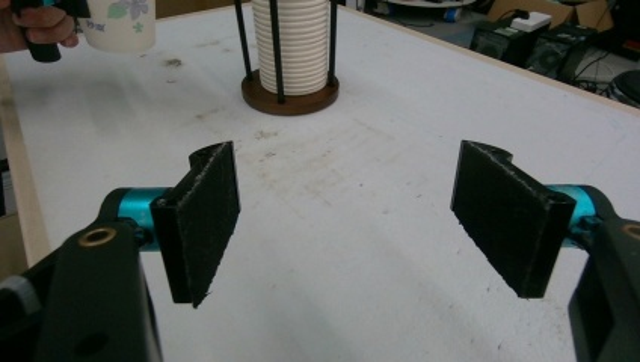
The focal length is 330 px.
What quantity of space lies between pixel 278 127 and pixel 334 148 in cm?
6.2

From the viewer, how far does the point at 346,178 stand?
0.262 meters

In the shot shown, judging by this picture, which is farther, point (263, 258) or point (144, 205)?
point (263, 258)

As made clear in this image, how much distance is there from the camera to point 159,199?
7.4cm

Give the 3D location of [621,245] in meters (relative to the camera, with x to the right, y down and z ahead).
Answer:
(0.060, 0.013, 0.064)

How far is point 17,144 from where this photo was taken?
289 millimetres

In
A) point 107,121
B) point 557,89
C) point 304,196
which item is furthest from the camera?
point 557,89

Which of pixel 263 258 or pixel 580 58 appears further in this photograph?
pixel 580 58

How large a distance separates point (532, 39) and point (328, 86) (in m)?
1.587

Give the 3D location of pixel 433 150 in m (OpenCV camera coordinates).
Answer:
(0.102, -0.027, 0.292)

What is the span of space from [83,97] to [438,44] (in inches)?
18.32

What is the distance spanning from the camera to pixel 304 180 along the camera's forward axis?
0.260 meters

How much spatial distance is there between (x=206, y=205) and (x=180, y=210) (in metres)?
0.014

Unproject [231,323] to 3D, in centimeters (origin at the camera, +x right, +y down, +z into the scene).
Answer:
(-4.7, 7.7, 17.5)

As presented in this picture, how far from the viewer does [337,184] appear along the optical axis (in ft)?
0.843

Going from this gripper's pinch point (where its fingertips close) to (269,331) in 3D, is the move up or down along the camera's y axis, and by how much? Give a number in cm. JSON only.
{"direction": "down", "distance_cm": 7.3}

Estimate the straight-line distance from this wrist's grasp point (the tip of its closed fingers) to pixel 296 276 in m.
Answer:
0.102

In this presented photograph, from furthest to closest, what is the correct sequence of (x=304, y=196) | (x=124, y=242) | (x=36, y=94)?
(x=36, y=94), (x=304, y=196), (x=124, y=242)

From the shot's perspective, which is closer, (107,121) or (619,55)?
(107,121)

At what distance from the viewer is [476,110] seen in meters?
0.344

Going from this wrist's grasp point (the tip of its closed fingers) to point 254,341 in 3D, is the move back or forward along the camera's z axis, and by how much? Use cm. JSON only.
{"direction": "forward", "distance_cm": 5.6}

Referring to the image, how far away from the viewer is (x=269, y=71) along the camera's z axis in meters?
0.325

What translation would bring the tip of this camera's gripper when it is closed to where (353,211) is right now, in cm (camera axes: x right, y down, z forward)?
(1.6, 1.6, 12.4)

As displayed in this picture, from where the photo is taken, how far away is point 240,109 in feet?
1.110

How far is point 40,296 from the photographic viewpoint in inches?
2.51

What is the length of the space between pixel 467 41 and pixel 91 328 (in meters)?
2.896

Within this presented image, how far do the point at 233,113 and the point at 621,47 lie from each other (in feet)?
8.952
